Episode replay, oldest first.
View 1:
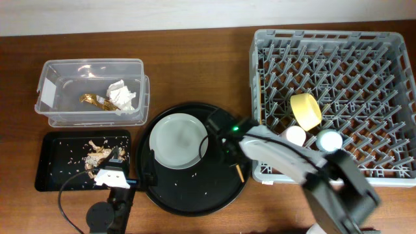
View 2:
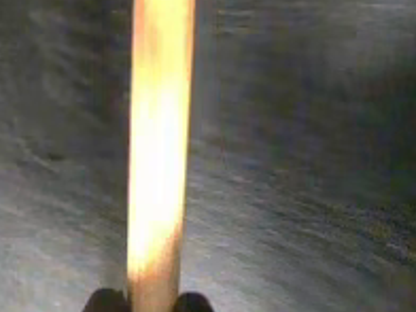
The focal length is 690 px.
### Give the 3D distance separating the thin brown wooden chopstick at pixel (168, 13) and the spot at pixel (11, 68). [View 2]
Approx. 1.0in

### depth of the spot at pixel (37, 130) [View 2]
Approx. 3.9in

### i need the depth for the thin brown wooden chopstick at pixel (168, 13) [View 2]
Approx. 3.3in

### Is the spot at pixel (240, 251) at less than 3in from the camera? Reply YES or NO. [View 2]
NO

